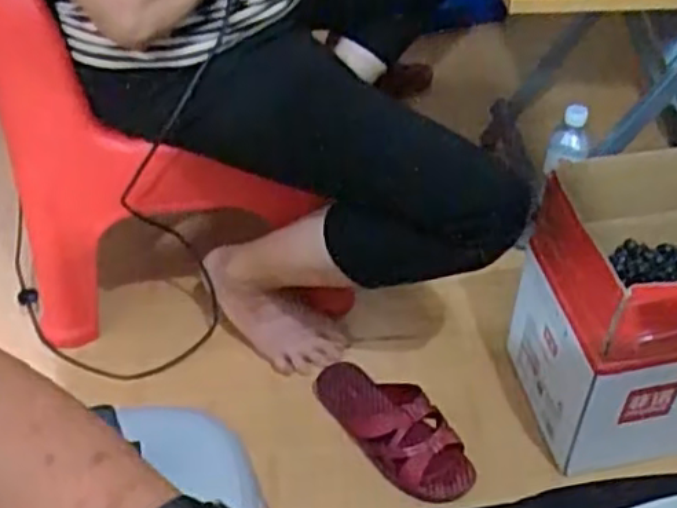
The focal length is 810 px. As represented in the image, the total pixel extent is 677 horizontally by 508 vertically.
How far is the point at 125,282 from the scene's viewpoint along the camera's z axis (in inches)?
45.58

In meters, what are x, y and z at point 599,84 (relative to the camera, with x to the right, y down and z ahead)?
(0.483, -0.314, 1.465)

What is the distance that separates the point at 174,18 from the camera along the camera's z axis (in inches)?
30.05

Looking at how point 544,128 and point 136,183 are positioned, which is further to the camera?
point 544,128

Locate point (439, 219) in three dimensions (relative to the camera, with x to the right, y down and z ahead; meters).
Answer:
(0.113, -0.038, 0.895)

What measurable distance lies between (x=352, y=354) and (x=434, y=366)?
0.11m

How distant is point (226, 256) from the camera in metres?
1.05

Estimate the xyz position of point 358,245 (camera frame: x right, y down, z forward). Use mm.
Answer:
(24, -10, 936)

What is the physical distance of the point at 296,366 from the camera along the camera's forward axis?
1.07 metres

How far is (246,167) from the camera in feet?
3.04

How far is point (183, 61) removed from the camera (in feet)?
2.76

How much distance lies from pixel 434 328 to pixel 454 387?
0.297 ft

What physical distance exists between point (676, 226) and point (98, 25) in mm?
738

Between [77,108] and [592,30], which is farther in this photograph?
[592,30]

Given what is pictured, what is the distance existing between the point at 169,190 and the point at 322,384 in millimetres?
310

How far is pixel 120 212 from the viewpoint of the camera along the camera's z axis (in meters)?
0.96

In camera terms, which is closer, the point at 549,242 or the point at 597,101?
the point at 549,242

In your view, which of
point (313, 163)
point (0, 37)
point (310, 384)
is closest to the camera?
point (0, 37)

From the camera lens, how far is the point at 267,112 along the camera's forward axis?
910 mm

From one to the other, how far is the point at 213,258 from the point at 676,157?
596 millimetres

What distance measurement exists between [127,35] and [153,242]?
399 mm

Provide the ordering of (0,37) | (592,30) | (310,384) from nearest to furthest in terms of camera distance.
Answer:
(0,37) → (310,384) → (592,30)

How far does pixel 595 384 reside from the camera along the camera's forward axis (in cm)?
84.3
